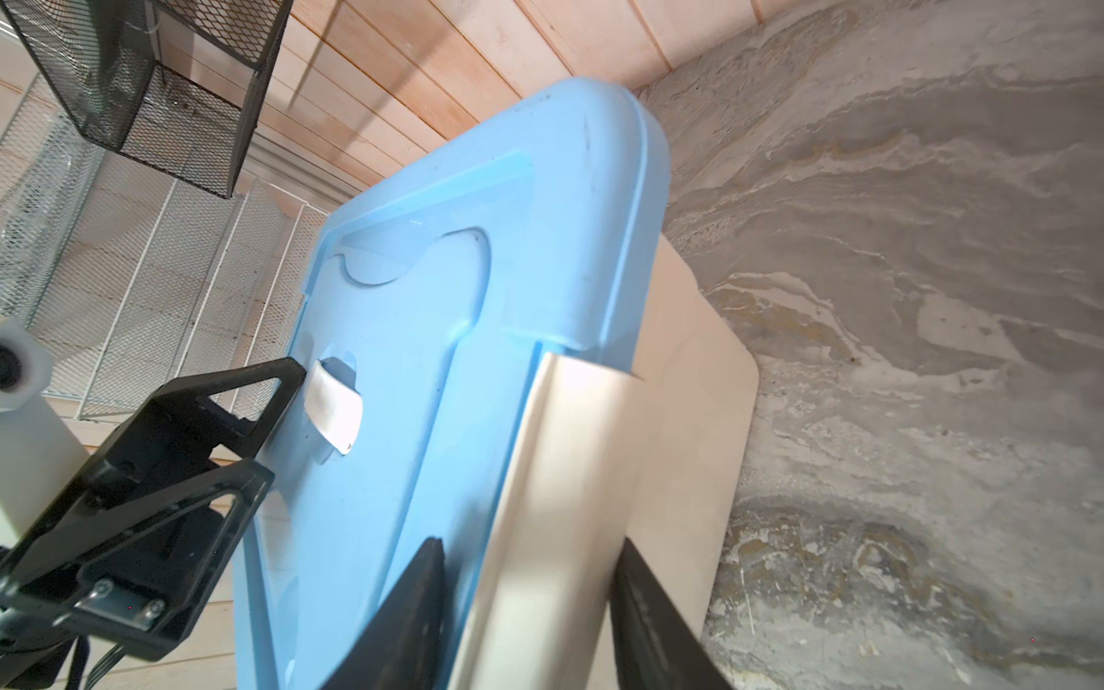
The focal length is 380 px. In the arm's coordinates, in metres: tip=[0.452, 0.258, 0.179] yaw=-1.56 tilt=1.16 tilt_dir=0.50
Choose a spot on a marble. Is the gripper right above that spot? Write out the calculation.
Marble: at (883, 228)
Going straight down, the gripper lands at: (521, 558)
Offset right in the picture: about 0.095 m
Offset up in the picture: about 0.134 m
Picture right, in the arm's axes = (cos(yaw), sin(yaw)) = (cos(-1.56), sin(-1.56)) = (0.011, -1.000)
Picture up, in the arm's axes = (-sin(yaw), cos(yaw)) = (1.000, 0.011)
Move = offset right * picture right + offset up * picture up = 0.095 * (0.011, -1.000) + 0.134 * (1.000, 0.011) = (0.135, -0.094) m
Goal = tip + move = (0.452, 0.258) + (0.135, -0.094) = (0.587, 0.164) m
Distance to move = sqrt(0.135^2 + (-0.094)^2) = 0.165 m
Lined up (within 0.02 m)? 0.165 >= 0.02, so no
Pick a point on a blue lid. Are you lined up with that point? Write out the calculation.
Blue lid: at (480, 264)
Going straight down, the gripper lands at: (521, 558)
Offset right in the picture: about 0.001 m
Offset up in the picture: about 0.074 m
Picture right, in the arm's axes = (cos(yaw), sin(yaw)) = (cos(-1.56), sin(-1.56)) = (0.011, -1.000)
Picture up, in the arm's axes = (-sin(yaw), cos(yaw)) = (1.000, 0.011)
Move = offset right * picture right + offset up * picture up = 0.001 * (0.011, -1.000) + 0.074 * (1.000, 0.011) = (0.074, 0.000) m
Goal = tip + move = (0.452, 0.258) + (0.074, 0.000) = (0.526, 0.258) m
Distance to move = sqrt(0.074^2 + 0.000^2) = 0.074 m
Lined up (within 0.02 m)? 0.074 >= 0.02, so no
